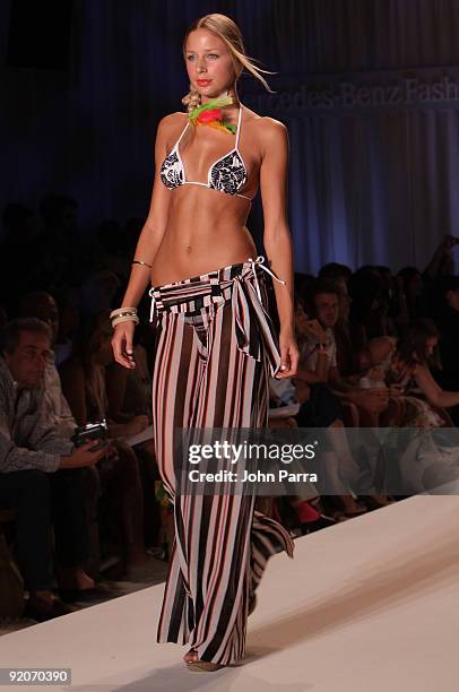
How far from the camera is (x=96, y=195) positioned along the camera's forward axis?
409 inches

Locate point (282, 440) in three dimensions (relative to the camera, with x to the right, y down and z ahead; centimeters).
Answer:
(16, 28, 711)

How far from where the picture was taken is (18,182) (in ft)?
32.1

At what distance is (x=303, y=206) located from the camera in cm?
1136

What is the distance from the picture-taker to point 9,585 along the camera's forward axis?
5020mm

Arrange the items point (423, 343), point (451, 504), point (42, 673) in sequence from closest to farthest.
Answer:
point (42, 673) < point (451, 504) < point (423, 343)

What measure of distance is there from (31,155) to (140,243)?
616cm

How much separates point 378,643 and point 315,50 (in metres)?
7.71

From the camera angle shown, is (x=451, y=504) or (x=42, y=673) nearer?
(x=42, y=673)

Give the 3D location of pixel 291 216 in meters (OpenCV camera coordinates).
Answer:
(0.29, -0.61, 11.25)

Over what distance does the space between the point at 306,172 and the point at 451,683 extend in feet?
26.7

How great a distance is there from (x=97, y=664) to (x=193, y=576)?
9.6 inches

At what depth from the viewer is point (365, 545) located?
221 inches

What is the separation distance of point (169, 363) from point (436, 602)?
39.0 inches

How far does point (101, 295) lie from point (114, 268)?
1.20m

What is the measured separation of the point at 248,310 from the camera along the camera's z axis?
3652 millimetres

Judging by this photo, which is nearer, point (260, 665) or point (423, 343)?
point (260, 665)

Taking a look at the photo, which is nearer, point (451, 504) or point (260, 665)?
point (260, 665)

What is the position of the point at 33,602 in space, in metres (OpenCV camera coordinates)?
(-0.41, 0.54, 5.02)

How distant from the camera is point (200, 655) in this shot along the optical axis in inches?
144

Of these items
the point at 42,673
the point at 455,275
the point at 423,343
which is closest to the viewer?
the point at 42,673

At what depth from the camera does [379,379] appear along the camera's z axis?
27.2 feet

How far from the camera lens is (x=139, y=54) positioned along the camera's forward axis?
420 inches
